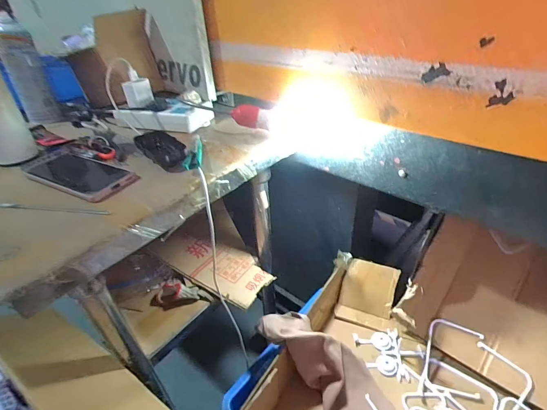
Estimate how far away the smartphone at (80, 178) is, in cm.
46.4
